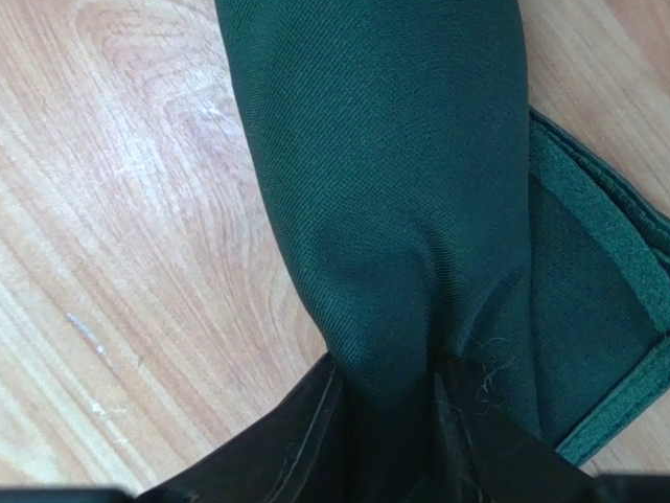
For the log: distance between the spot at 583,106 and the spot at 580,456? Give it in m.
0.079 m
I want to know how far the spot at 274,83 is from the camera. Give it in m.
0.127 m
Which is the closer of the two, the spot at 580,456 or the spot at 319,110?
The spot at 319,110
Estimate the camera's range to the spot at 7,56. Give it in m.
0.160 m
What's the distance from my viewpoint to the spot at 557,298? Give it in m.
0.145 m
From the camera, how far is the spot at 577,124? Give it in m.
0.143 m
